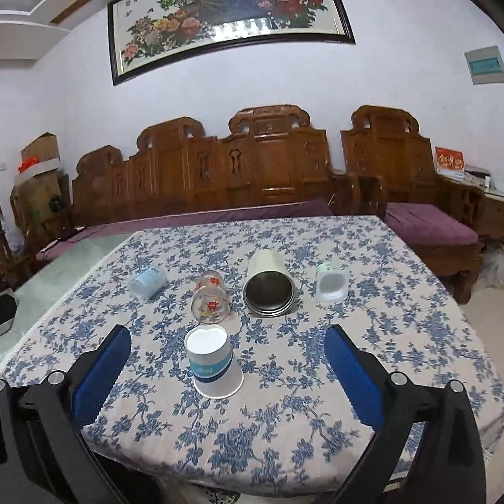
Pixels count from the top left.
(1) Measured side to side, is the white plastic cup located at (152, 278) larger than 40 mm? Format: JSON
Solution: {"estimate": true}
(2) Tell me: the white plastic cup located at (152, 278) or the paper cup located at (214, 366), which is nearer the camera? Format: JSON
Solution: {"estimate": "paper cup"}
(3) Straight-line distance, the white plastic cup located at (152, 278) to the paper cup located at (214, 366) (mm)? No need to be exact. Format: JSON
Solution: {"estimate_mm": 301}
